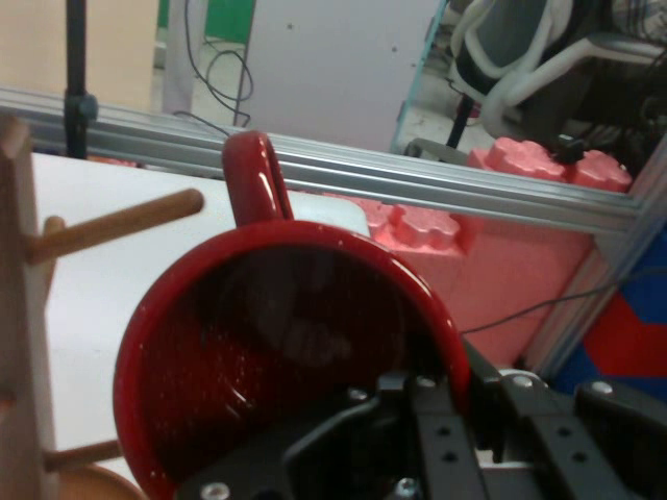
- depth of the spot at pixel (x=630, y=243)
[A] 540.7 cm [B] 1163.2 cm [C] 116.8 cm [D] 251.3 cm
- C
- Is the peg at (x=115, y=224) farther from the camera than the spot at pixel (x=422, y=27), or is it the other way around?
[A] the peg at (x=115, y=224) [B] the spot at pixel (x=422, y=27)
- B
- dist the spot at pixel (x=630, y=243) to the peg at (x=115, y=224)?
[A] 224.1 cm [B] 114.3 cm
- B
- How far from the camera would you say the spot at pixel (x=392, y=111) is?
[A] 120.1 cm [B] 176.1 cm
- A
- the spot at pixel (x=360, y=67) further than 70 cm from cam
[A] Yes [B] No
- A
